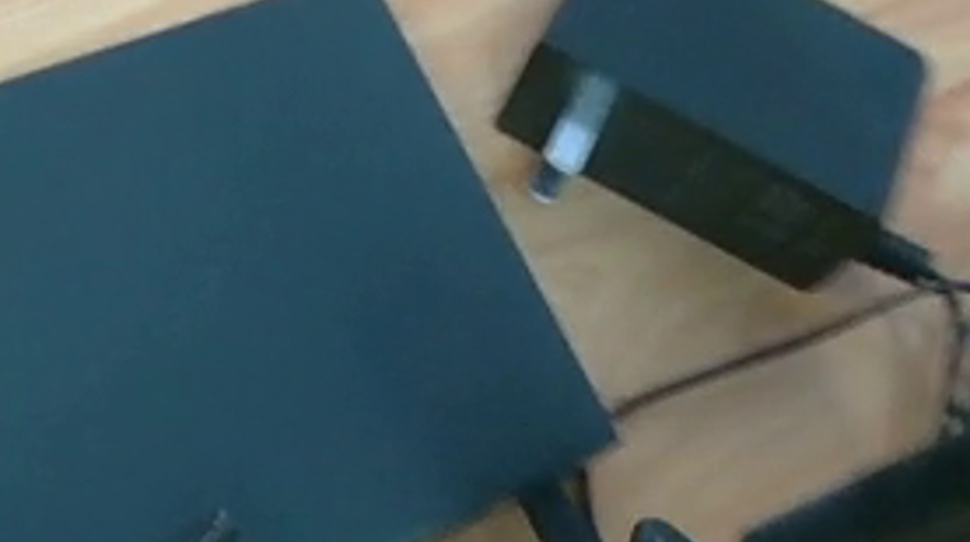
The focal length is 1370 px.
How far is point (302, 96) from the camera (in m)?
0.24
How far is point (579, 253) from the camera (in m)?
0.27
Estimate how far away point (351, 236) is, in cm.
23.3
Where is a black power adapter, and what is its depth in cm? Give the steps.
Position in the image: (691, 82)
Edge pixels: (549, 27), (885, 209)
Size in pixels = sqrt((885 - 549)^2 + (209 - 27)^2) = 382 px
Physical size ≈ 7.0 cm
Distance from the camera = focal length * physical size / size in pixels = 1370 * 7.0 / 382 = 25.1 cm
